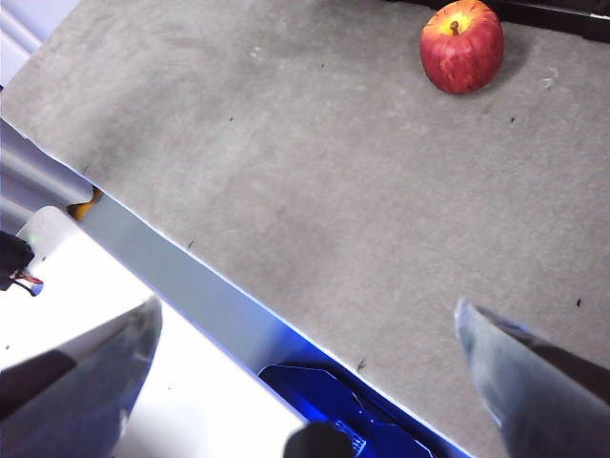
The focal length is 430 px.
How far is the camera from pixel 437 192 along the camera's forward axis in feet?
1.229

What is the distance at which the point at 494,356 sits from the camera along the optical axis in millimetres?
112

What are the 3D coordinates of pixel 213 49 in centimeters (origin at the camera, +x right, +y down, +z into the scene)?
(-13.0, -23.6, 57.1)

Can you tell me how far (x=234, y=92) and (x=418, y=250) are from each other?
0.305 m

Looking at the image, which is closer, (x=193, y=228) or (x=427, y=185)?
(x=427, y=185)

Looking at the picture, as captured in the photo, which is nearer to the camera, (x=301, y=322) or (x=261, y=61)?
(x=301, y=322)

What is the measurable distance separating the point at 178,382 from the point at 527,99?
39.6cm

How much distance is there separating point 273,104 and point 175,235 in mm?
182

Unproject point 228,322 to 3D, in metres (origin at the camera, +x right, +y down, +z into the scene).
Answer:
(-0.252, 0.285, 1.283)

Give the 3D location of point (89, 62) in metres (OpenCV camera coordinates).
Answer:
(-0.345, -0.255, 0.666)

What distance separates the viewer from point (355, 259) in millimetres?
376

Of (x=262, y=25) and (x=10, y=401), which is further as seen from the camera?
(x=262, y=25)

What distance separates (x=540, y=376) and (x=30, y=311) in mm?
540

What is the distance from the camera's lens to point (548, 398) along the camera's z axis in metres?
0.093

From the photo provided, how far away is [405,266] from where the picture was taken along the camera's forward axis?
1.173 ft

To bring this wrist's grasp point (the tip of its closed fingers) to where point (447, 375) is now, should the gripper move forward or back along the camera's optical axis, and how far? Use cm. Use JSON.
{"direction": "forward", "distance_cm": 17.9}

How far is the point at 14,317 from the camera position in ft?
1.613

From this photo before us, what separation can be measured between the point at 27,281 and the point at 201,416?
0.967 ft

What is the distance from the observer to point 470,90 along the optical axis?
386mm

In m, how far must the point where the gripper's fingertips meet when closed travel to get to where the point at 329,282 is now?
0.244

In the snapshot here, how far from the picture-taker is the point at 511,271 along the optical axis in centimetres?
32.7

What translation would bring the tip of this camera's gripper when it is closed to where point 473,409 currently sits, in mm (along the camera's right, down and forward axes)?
(111, 100, 165)

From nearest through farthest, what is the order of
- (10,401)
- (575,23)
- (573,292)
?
(10,401) < (573,292) < (575,23)

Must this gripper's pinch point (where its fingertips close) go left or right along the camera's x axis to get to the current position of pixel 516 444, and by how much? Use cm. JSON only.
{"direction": "right", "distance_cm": 4.9}

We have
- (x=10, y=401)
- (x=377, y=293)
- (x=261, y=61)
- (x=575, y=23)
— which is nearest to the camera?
(x=10, y=401)

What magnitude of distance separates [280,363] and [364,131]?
88.1 centimetres

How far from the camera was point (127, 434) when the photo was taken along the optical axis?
382mm
